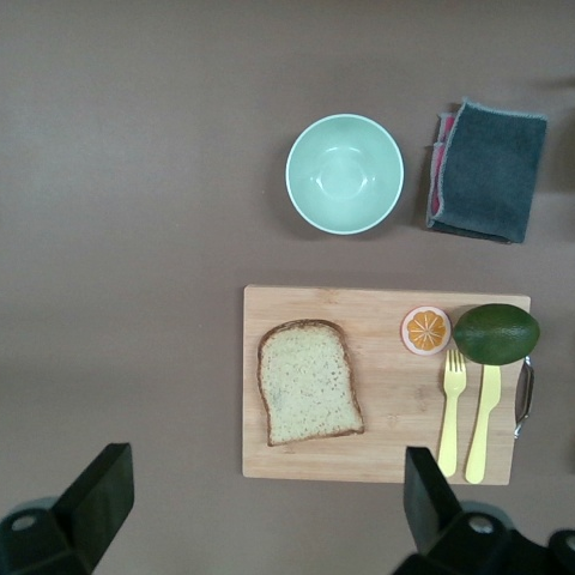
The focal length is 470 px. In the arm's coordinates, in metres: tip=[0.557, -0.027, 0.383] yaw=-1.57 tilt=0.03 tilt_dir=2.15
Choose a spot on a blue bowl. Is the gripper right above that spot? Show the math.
Blue bowl: pixel (344, 174)
Where the gripper would land: (298, 298)
Gap right in the picture ~ 0.052 m
Gap up in the picture ~ 0.140 m
Picture right, in the arm's axes = (cos(yaw), sin(yaw)) = (cos(-1.57), sin(-1.57)) = (0.001, -1.000)
Picture up, in the arm's axes = (-sin(yaw), cos(yaw)) = (1.000, 0.001)
Move = gap right * picture right + gap up * picture up = 0.052 * (0.001, -1.000) + 0.140 * (1.000, 0.001) = (0.140, -0.052) m
Goal = tip + move = (0.557, -0.027) + (0.140, -0.052) = (0.697, -0.079) m
Distance to move = sqrt(0.140**2 + (-0.052)**2) = 0.149 m
Lined up (within 0.02 m)? 0.149 >= 0.02, so no
